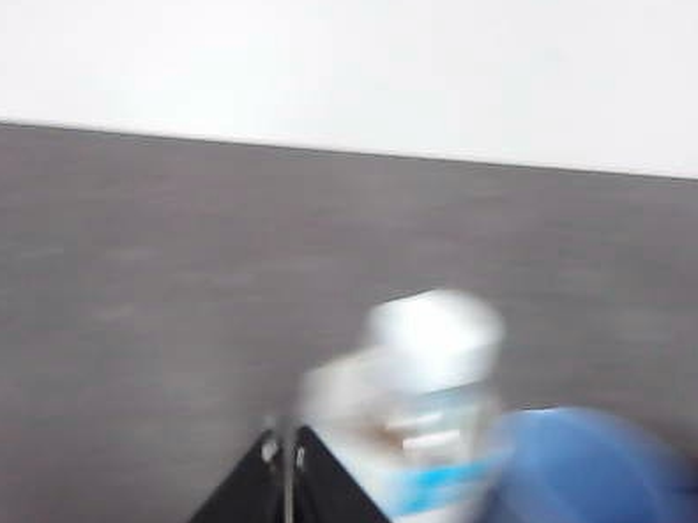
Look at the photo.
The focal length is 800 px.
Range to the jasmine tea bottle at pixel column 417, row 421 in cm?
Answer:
27.0 cm
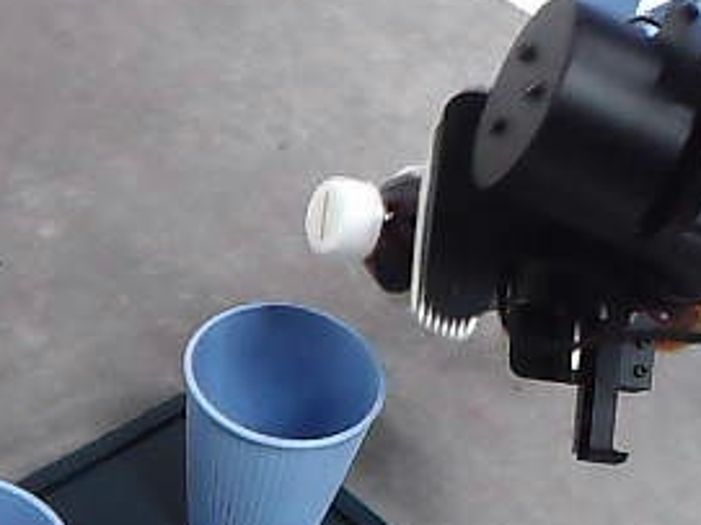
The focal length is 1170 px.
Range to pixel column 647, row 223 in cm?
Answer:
36.2 cm
